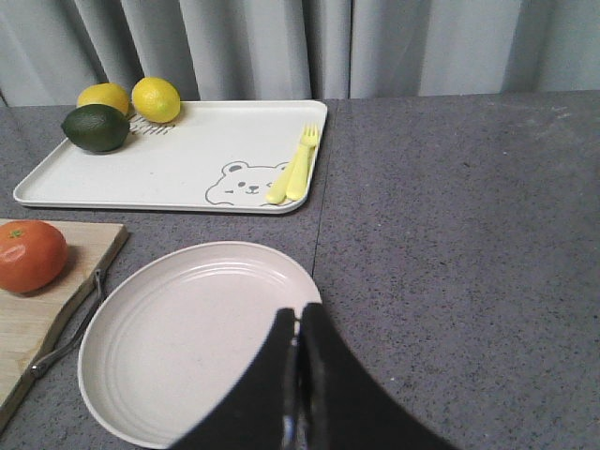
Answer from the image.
- To keep the part of the plate @ (170, 342) in the shot while discarding one half, right or left, which half goes?
- Right.
- Which direction, right or left, would a camera pan that heads away from the plate @ (170, 342)?
- Right.
